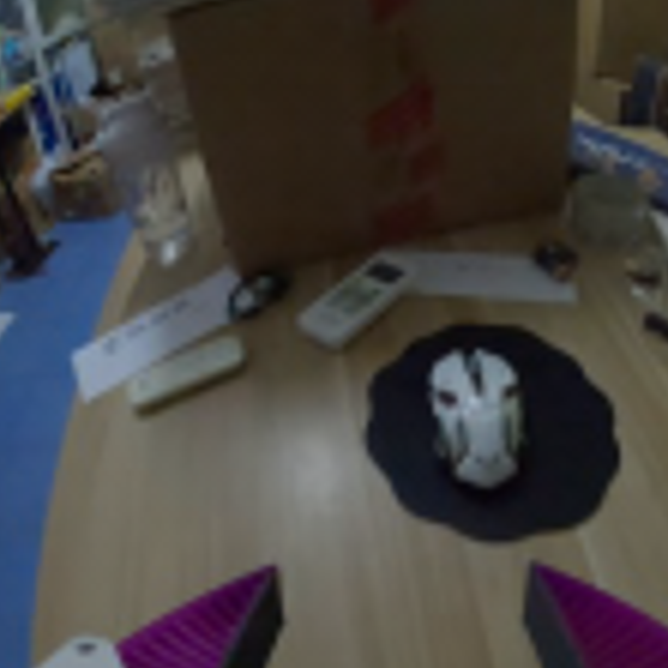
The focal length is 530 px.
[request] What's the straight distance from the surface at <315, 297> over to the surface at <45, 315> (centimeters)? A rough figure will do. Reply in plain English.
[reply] Approximately 187 centimetres.
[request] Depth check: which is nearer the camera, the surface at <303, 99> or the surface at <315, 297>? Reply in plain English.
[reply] That would be the surface at <303, 99>.
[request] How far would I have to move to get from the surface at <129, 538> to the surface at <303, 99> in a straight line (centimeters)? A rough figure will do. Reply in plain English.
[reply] The distance is about 42 centimetres.
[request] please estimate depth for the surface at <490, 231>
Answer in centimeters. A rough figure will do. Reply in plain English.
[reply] Looks like 60 centimetres.
